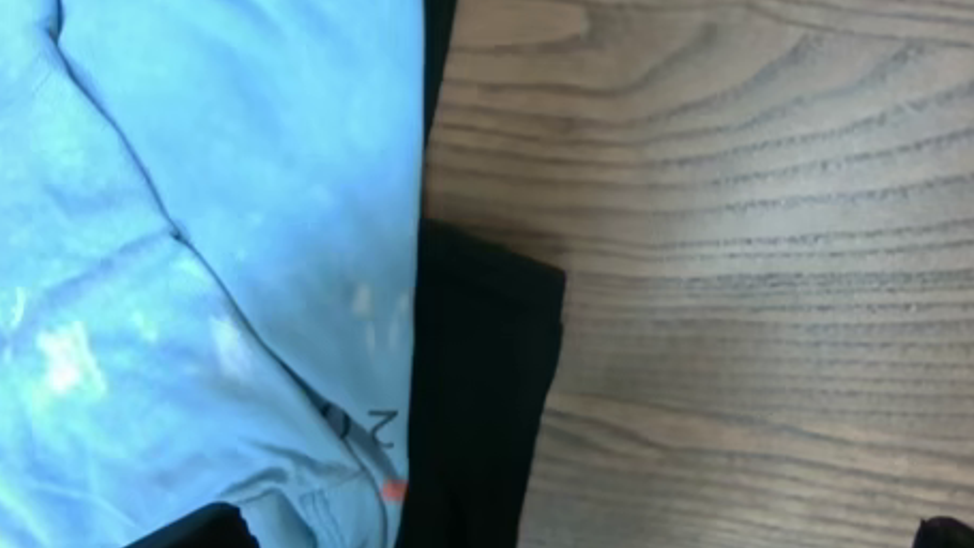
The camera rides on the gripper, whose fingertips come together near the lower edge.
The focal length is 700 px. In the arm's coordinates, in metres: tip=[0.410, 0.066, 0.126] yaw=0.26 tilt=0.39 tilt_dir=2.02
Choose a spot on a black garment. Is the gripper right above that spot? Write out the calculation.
Black garment: pixel (487, 309)
Where the gripper would land: (610, 371)
Gap right in the picture ≈ -0.039 m
Gap up in the picture ≈ 0.020 m
Picture right, in the arm's axes = (cos(yaw), sin(yaw)) = (cos(0.26), sin(0.26)) = (0.966, 0.257)
Picture up, in the arm's axes = (-sin(yaw), cos(yaw)) = (-0.257, 0.966)
Move = gap right × picture right + gap up × picture up = -0.039 × (0.966, 0.257) + 0.020 × (-0.257, 0.966) = (-0.043, 0.009) m
Target = tip + move = (0.410, 0.066) + (-0.043, 0.009) = (0.367, 0.075) m
Length of the move = √((-0.043)² + 0.009²) = 0.044 m
Lined up (within 0.02 m)? 0.044 ≥ 0.02, so no
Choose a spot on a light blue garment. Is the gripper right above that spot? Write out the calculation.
Light blue garment: pixel (159, 84)
Where the gripper would land: (610, 371)
Gap right in the picture ≈ -0.139 m
Gap up in the picture ≈ 0.089 m
Picture right, in the arm's axes = (cos(yaw), sin(yaw)) = (cos(0.26), sin(0.26)) = (0.966, 0.257)
Picture up, in the arm's axes = (-sin(yaw), cos(yaw)) = (-0.257, 0.966)
Move = gap right × picture right + gap up × picture up = -0.139 × (0.966, 0.257) + 0.089 × (-0.257, 0.966) = (-0.157, 0.050) m
Target = tip + move = (0.410, 0.066) + (-0.157, 0.050) = (0.253, 0.116) m
Length of the move = √((-0.157)² + 0.050²) = 0.165 m
Lined up (within 0.02 m)? 0.165 ≥ 0.02, so no
